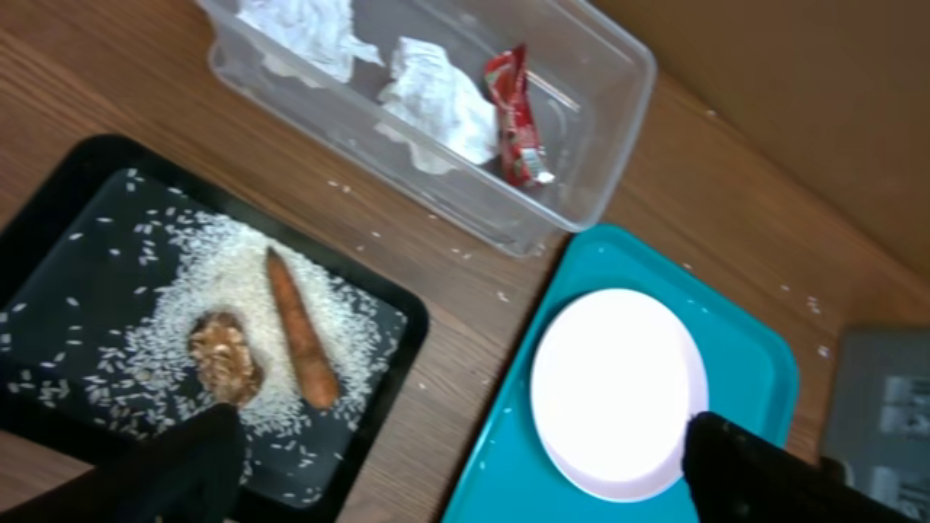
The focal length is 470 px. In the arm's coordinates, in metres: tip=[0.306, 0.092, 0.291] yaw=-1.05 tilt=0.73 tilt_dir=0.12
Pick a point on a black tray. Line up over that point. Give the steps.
Black tray: pixel (44, 275)
Spot straight below the gripper: (338, 375)
Gap right in the picture ≈ -0.200 m
Gap up in the picture ≈ 0.066 m
Picture right, in the arm's axes = (cos(yaw), sin(yaw)) = (cos(-1.05), sin(-1.05)) = (0.498, -0.867)
Picture up, in the arm's axes = (-sin(yaw), cos(yaw)) = (0.867, 0.498)
Move = gap right · picture right + gap up · picture up = -0.200 · (0.498, -0.867) + 0.066 · (0.867, 0.498) = (-0.042, 0.206) m
Target = tip + move = (0.306, 0.092) + (-0.042, 0.206) = (0.264, 0.298) m
Length of the move = √((-0.042)² + 0.206²) = 0.210 m
Already lined up (within 0.02 m)? 0.210 ≥ 0.02, so no
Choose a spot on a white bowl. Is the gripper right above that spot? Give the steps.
White bowl: pixel (618, 387)
Spot straight below the gripper: (338, 375)
Gap right in the picture ≈ 0.254 m
Gap up in the picture ≈ -0.011 m
Picture right, in the arm's axes = (cos(yaw), sin(yaw)) = (cos(-1.05), sin(-1.05)) = (0.498, -0.867)
Picture up, in the arm's axes = (-sin(yaw), cos(yaw)) = (0.867, 0.498)
Move = gap right · picture right + gap up · picture up = 0.254 · (0.498, -0.867) + (-0.011) · (0.867, 0.498) = (0.117, -0.226) m
Target = tip + move = (0.306, 0.092) + (0.117, -0.226) = (0.423, -0.134) m
Length of the move = √(0.117² + (-0.226)²) = 0.254 m
Lined up (within 0.02 m)? 0.254 ≥ 0.02, so no
